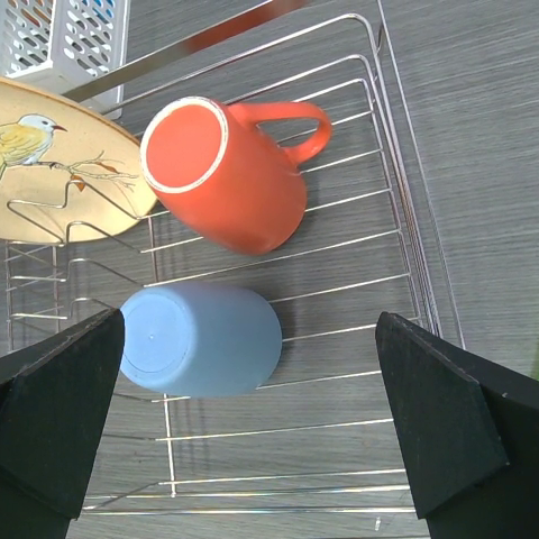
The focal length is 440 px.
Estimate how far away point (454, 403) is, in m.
0.091
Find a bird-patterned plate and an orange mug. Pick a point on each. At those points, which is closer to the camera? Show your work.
Bird-patterned plate: at (0, 157), depth ≈ 31.0 cm
Orange mug: at (235, 185), depth ≈ 24.2 cm
Depths: 24.2 < 31.0
Answer: orange mug
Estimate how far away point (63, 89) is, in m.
0.383
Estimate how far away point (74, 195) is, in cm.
35.3
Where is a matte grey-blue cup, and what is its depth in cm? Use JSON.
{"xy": [202, 339], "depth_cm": 22.1}
